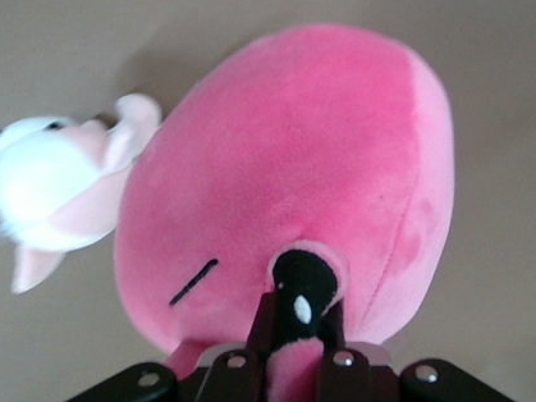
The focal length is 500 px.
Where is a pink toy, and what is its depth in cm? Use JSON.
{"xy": [310, 146], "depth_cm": 17.0}
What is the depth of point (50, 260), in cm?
41.0
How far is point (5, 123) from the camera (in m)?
0.510
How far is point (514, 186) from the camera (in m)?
0.551
